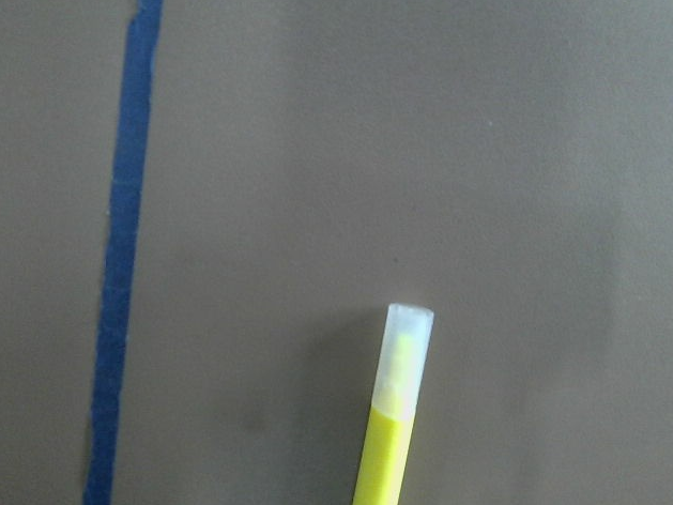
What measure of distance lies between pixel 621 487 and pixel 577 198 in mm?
114

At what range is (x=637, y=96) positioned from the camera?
169 mm

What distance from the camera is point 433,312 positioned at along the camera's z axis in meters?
0.176

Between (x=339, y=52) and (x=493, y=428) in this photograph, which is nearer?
(x=339, y=52)

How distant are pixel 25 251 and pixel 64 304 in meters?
0.022

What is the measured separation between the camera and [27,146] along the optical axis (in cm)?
16.2

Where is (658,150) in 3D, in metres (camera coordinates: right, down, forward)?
(0.113, -0.036, 0.172)

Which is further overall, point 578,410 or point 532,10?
point 578,410

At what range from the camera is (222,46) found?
0.160m

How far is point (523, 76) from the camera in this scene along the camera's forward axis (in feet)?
0.544

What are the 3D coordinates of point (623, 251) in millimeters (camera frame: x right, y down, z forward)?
(103, 0, 177)

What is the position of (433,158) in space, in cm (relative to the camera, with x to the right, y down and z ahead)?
(3.3, -3.2, 16.8)

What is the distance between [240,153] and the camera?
0.165m

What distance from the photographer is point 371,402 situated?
17.7 centimetres

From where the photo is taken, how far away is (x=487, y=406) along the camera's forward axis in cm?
18.3

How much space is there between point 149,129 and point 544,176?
0.134m

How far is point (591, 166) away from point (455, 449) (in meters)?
0.114

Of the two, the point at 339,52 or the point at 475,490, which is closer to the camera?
the point at 339,52

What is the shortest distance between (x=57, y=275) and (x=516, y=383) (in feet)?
0.546

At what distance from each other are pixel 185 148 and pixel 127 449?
10.9cm

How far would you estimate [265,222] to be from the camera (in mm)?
169
